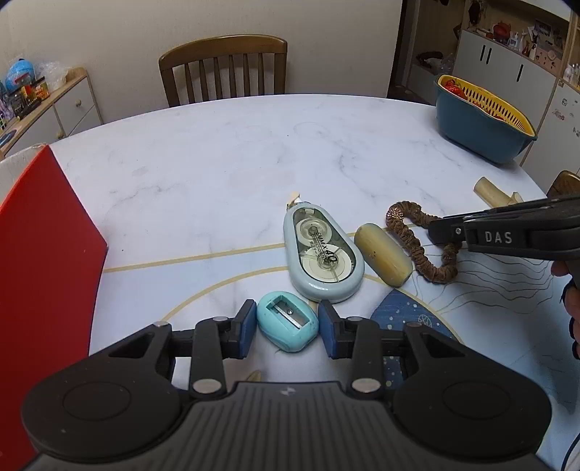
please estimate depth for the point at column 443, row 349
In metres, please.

About 0.072 m

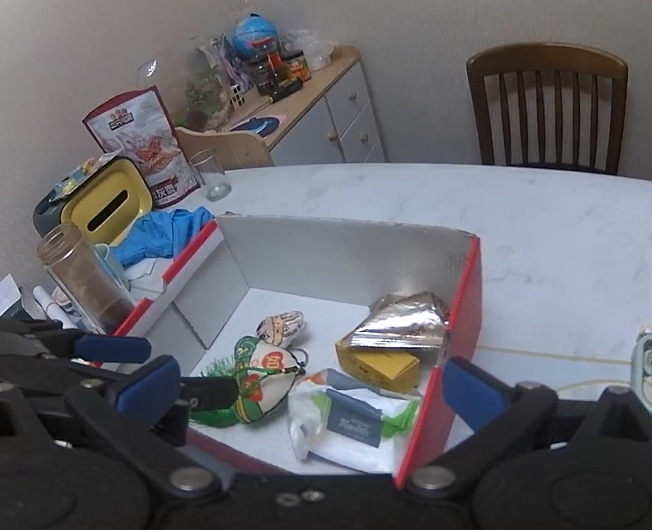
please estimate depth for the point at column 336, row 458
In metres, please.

About 0.290 m

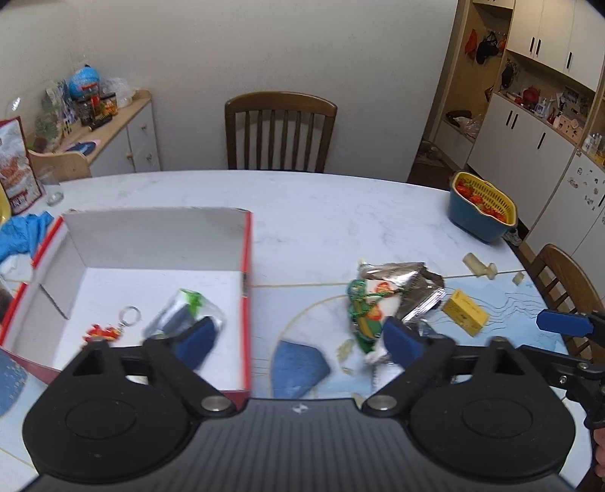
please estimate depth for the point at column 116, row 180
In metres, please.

About 0.528 m

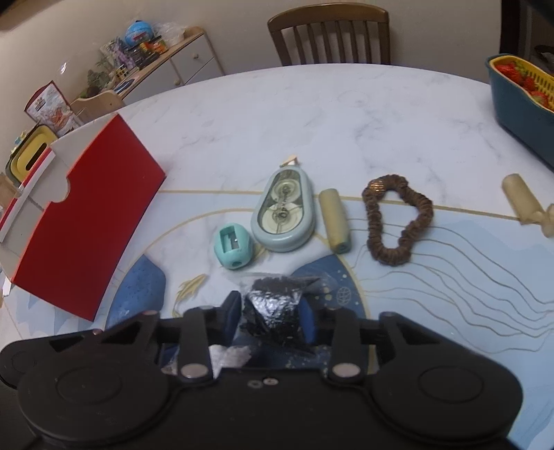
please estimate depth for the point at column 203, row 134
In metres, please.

About 0.335 m

